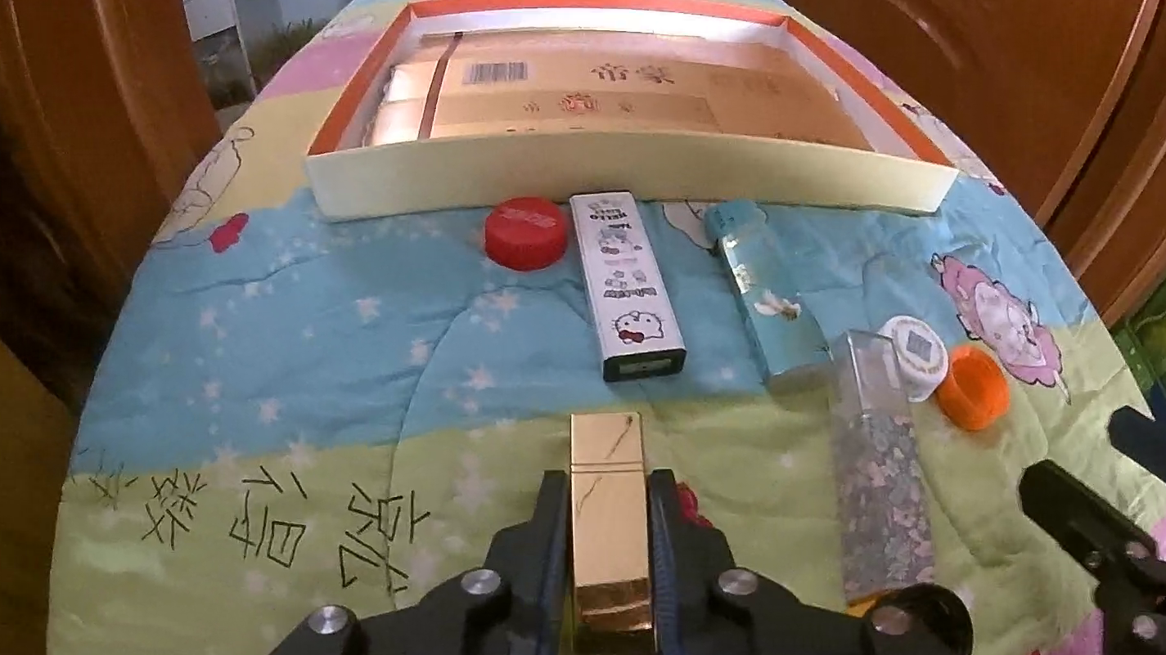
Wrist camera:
Query: Were the photo printed and hung upside down on a wall, which of the red cap seen at (527,232) or the black cap seen at (936,611) would be seen nearer the floor?
Result: the red cap
Query: Suppose the arm on whichever side of the frame is closer handles the teal box seen at (768,296). Is that the right-side arm?
Result: yes
Query: If the teal box seen at (768,296) were shoved to the right across the picture, would it head toward the edge or the middle?
Result: the edge
Query: Would a gripper entering from the left border of the photo reach the black cap seen at (936,611) sooner than one entering from the right border?
Result: no
